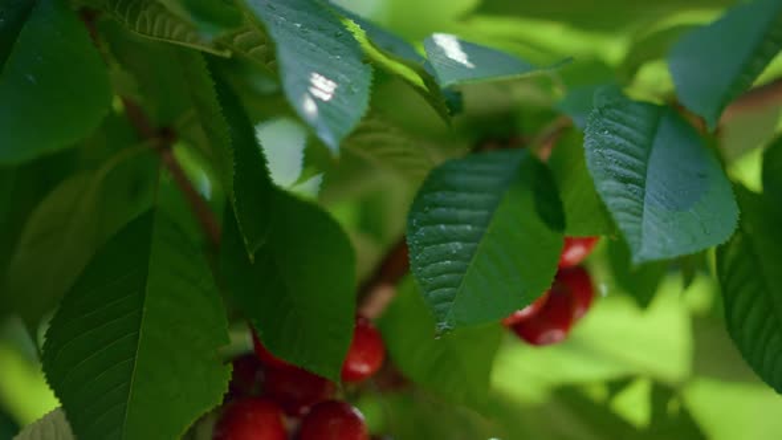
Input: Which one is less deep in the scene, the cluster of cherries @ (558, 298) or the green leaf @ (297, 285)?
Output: green leaf
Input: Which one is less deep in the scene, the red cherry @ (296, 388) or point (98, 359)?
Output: point (98, 359)
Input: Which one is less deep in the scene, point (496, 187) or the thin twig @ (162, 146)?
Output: point (496, 187)
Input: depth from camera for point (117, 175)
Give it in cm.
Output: 50.7
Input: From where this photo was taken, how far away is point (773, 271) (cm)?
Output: 42.2
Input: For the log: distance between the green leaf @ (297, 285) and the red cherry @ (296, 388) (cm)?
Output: 5.9
